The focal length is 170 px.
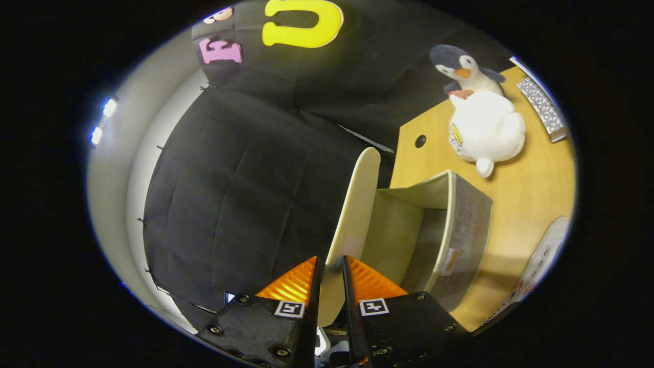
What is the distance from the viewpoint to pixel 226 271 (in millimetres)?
704

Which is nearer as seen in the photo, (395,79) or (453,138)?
(453,138)

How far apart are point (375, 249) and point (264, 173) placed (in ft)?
2.426

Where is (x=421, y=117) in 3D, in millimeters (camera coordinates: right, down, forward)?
(365, -339, 544)

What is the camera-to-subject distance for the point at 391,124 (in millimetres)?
759

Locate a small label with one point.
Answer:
(449, 260)

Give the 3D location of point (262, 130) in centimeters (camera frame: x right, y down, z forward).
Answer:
(-40.5, -41.2, 87.6)

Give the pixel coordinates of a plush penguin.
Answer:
(480, 117)

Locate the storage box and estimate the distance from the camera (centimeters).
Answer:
(460, 230), 15.2 centimeters

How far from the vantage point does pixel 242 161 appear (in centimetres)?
82.5

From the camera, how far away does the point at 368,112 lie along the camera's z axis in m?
0.734

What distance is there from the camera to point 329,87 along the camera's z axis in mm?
630

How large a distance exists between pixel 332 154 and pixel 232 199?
0.633m

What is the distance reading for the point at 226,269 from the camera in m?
0.707

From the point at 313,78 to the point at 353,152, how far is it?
0.544 m

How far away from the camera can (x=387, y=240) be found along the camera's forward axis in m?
0.336

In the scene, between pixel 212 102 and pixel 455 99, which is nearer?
pixel 455 99

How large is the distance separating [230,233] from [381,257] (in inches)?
30.61

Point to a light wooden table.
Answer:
(531, 204)

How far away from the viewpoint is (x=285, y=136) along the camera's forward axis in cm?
90.4

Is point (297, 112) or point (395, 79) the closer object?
point (395, 79)
